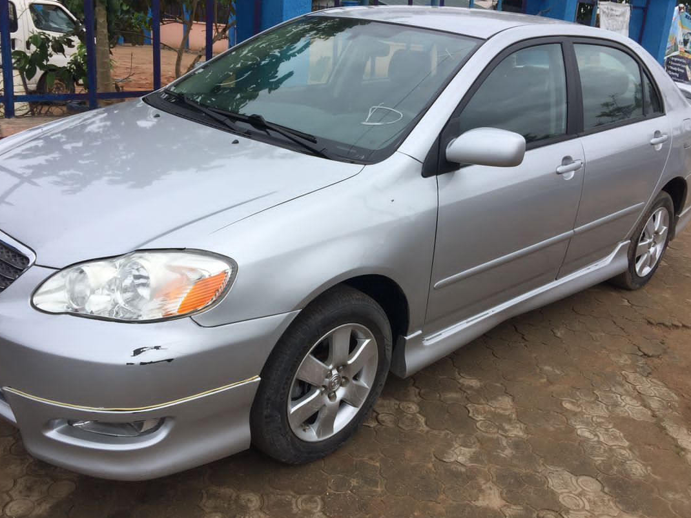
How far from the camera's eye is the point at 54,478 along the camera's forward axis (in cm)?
245

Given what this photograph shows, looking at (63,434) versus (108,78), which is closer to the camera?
(63,434)

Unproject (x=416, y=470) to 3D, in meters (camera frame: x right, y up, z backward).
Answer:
(0.27, -0.82, -2.68)

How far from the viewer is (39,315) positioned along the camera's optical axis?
6.58 ft

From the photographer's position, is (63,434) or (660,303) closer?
(63,434)

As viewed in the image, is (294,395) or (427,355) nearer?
(294,395)

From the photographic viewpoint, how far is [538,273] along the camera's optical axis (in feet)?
11.3

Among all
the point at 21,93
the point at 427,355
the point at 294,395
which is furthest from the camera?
the point at 21,93

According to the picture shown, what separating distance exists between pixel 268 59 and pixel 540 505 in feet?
7.66

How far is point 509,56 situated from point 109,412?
7.45 ft

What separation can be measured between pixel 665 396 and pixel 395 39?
2.16m

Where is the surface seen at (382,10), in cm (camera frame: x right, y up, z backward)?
(19, 128, -356)

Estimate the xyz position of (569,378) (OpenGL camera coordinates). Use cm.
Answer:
(112, -60, -350)

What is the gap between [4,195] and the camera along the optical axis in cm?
240

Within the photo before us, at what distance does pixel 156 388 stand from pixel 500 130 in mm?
1599

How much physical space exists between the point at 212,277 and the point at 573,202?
2.07 m

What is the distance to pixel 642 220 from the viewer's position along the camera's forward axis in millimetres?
4262

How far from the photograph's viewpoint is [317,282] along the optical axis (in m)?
2.26

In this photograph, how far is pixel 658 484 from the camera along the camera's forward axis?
9.08 feet

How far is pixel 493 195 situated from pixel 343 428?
3.76 feet

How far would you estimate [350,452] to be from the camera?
2.76 m

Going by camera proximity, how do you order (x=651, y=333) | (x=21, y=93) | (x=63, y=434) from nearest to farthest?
(x=63, y=434), (x=651, y=333), (x=21, y=93)

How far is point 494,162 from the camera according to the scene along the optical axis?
2.62 meters
